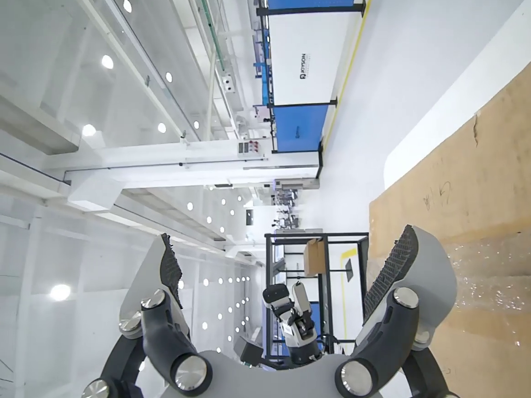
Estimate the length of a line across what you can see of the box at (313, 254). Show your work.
Actual size ≈ 23.3 cm
Edge pixels: (313, 239), (315, 275)
Apparent size = √((315 - 313)² + (275 - 239)²) = 36 px
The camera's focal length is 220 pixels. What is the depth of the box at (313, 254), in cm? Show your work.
Distance from the camera = focal length × actual size / apparent size = 220 × 23.3 / 36 = 142.4 cm
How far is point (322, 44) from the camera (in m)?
2.69
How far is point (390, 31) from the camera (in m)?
1.68
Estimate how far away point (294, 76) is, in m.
3.17
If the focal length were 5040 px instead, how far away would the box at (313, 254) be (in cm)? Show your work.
Distance from the camera = focal length × actual size / apparent size = 5040 × 23.3 / 36 = 3262.0 cm
